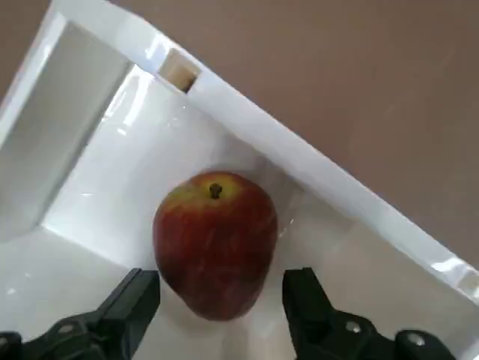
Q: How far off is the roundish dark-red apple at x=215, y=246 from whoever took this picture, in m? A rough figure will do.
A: 0.14m.
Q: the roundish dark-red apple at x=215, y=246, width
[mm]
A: Probably around 68mm.
